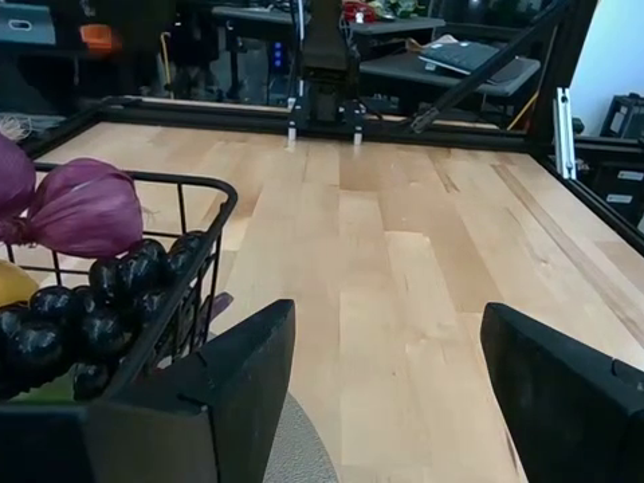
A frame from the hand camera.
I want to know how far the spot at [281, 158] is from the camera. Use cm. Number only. 63.2
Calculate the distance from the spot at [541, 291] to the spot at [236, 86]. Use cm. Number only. 210.5
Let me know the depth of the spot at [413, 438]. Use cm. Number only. 24.8
